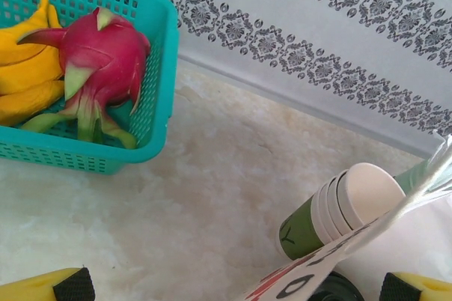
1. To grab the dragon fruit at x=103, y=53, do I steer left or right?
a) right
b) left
b
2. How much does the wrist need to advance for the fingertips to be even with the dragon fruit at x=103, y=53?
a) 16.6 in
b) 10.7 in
b
